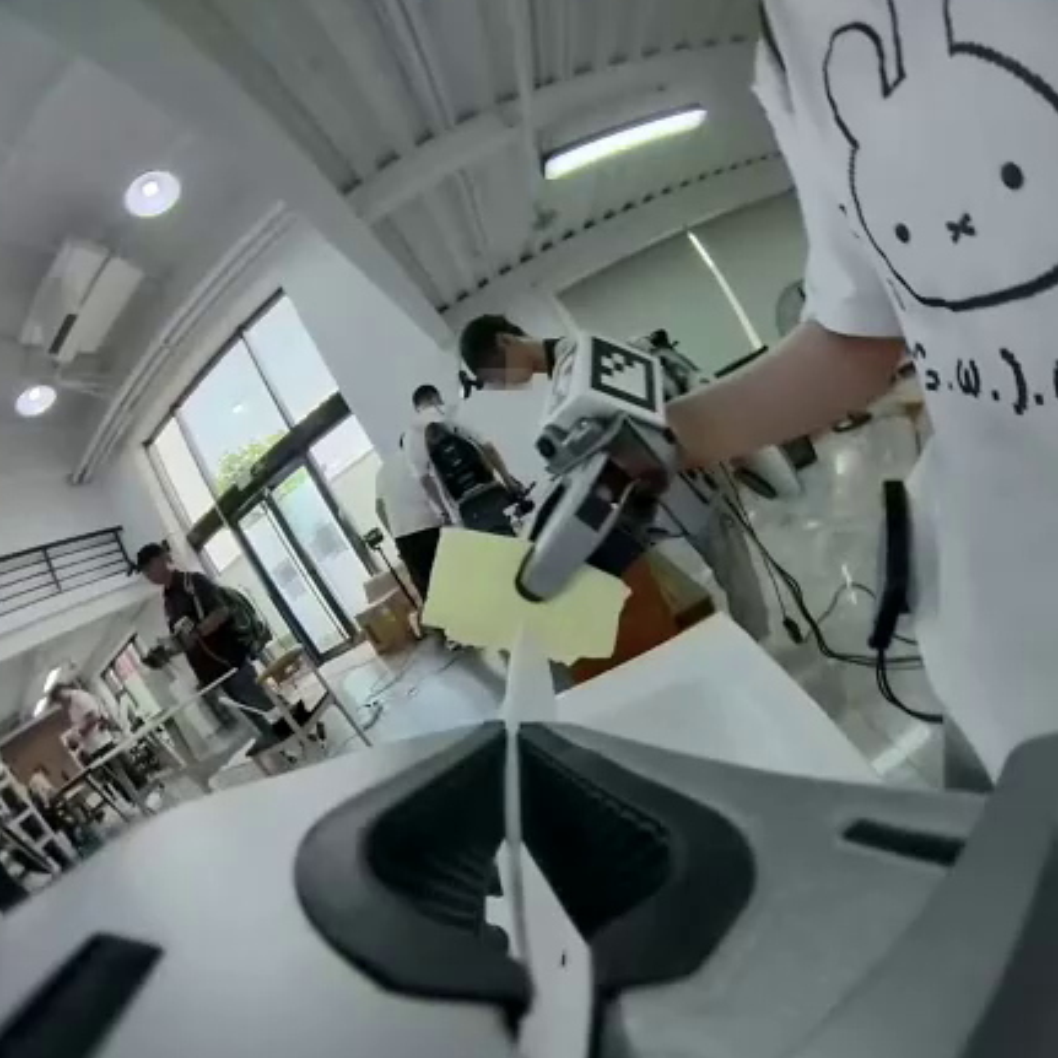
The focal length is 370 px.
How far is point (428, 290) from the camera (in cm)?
285.4
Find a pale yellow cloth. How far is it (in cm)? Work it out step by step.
Position in the image: (472, 597)
Edge pixels: (433, 578), (617, 619)
Size in pixels = sqrt((617 - 433)**2 + (619 - 578)**2) = 189 px
Real size ~ 12.9 cm
Distance = focal length * real size / size in pixels = 370 * 12.9 / 189 = 25.3 cm
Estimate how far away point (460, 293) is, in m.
3.191
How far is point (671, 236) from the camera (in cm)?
310.5
